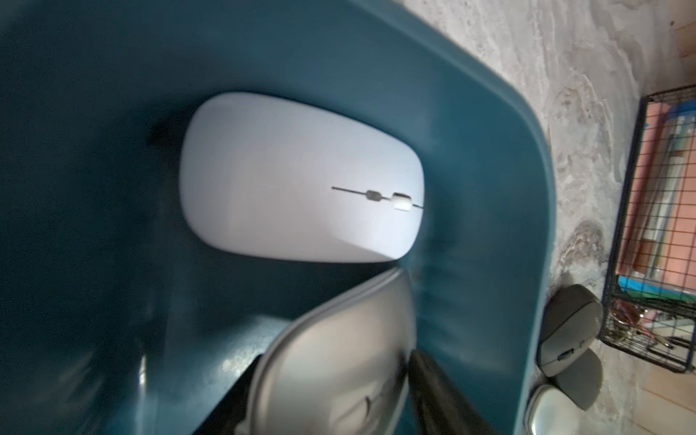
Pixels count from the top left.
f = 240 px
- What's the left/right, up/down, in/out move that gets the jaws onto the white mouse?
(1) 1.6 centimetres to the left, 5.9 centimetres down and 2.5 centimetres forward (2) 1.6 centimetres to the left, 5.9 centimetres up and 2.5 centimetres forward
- 2
